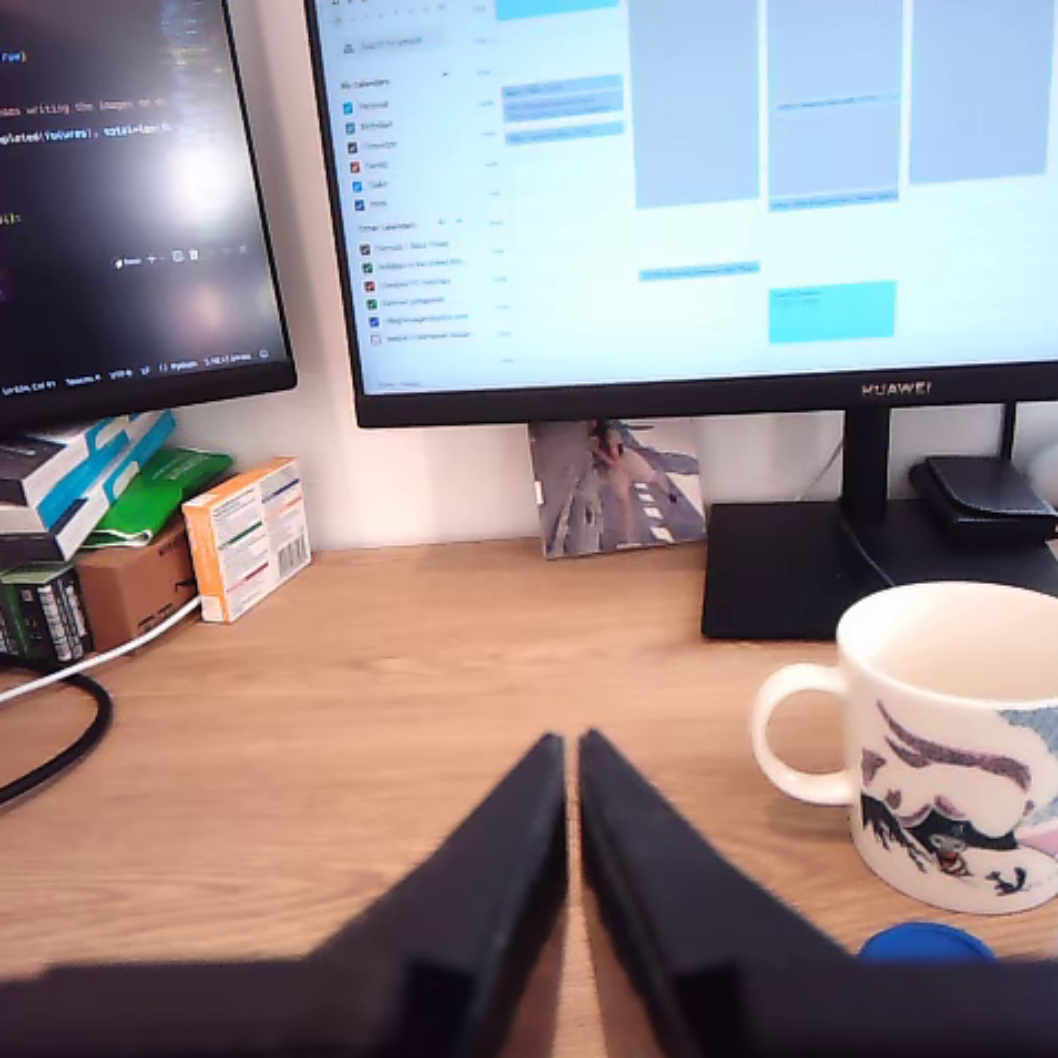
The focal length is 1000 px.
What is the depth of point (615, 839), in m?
0.10
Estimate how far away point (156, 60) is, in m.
0.52
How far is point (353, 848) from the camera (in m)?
0.38
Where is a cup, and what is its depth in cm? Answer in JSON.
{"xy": [965, 746], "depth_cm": 29.7}
